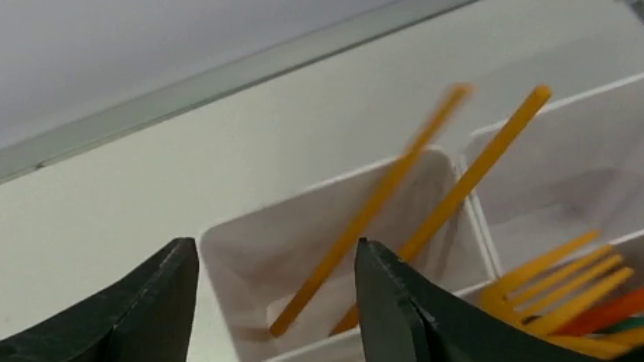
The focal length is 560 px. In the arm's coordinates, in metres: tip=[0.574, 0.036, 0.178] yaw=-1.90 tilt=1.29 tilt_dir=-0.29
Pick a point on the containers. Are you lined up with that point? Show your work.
Containers: pixel (313, 199)
Where the gripper would land if lowered vertically: (313, 340)
Offset right in the image: about 0.010 m
Offset up in the image: about 0.031 m
Image right, in the arm's axes = (cos(yaw), sin(yaw)) = (cos(-1.90), sin(-1.90)) = (-0.323, -0.946)
Image up, in the arm's axes = (-sin(yaw), cos(yaw)) = (0.946, -0.323)
Move = offset right * image right + offset up * image up = 0.010 * (-0.323, -0.946) + 0.031 * (0.946, -0.323) = (0.026, -0.019) m
Target = tip + move = (0.574, 0.036) + (0.026, -0.019) = (0.600, 0.017) m
Distance to move = sqrt(0.026^2 + (-0.019)^2) = 0.032 m
Lined up (within 0.02 m)? 0.032 >= 0.02, so no
